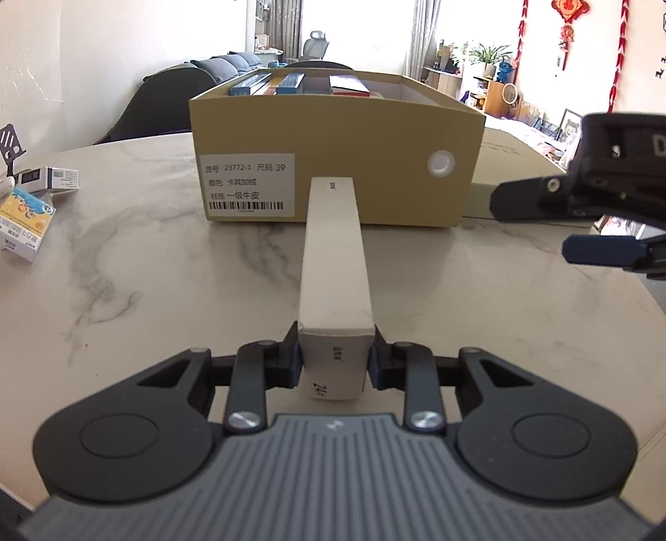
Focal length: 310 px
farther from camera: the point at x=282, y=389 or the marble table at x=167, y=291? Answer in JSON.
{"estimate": "marble table at x=167, y=291"}
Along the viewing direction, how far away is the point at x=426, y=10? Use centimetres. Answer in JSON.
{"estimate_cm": 351.8}
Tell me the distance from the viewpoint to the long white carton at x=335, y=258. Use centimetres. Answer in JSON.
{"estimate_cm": 14.2}
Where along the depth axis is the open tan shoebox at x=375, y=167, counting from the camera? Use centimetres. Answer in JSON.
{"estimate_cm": 24.9}
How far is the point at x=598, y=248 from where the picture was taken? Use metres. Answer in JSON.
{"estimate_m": 0.137}
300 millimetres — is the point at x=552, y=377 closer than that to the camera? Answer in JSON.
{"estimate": true}
